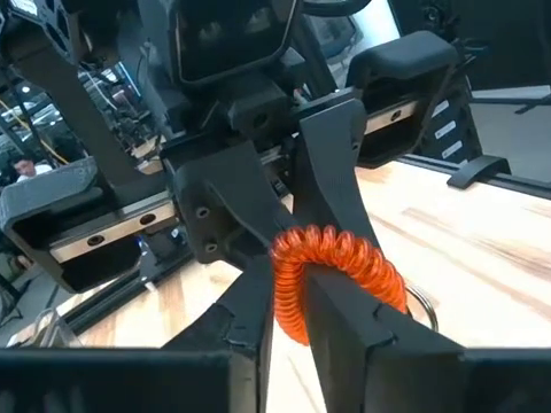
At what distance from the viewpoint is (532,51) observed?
2209 mm

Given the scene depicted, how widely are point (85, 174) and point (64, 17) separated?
8.0cm

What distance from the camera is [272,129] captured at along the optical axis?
5.61 inches

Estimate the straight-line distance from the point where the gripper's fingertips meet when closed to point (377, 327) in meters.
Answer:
0.046

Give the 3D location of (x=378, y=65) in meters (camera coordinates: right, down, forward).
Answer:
(0.041, -0.056, 0.150)

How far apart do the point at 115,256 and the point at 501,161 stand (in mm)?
418

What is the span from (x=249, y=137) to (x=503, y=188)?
13.71 inches

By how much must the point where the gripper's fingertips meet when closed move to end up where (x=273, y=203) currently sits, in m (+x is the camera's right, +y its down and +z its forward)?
(-0.005, -0.021, 0.017)

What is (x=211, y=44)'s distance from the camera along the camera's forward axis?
12.3cm

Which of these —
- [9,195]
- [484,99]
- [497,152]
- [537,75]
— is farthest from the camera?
[484,99]

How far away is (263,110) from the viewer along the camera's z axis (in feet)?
0.437

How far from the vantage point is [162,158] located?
0.132 meters

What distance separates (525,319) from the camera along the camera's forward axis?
0.870 ft

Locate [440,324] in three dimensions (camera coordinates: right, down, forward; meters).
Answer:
(0.128, 0.092, 0.294)

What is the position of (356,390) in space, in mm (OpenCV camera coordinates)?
(15, 33, 67)

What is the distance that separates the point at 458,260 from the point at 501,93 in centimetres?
270.4

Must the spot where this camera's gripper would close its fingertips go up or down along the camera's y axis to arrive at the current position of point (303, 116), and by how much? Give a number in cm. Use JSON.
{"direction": "up", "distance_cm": 5.6}

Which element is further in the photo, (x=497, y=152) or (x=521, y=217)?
(x=497, y=152)

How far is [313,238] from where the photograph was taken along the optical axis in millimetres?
98

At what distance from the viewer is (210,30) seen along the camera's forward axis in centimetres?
11.9

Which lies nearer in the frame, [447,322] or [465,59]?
[447,322]

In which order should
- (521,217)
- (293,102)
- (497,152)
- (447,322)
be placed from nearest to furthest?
(293,102) < (447,322) < (521,217) < (497,152)

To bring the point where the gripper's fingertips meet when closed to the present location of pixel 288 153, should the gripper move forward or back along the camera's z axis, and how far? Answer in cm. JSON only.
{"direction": "forward", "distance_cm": 3.7}

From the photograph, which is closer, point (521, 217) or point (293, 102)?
point (293, 102)

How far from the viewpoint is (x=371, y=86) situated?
0.528ft

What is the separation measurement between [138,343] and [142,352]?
1.668 feet

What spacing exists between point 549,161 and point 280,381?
193.3 cm
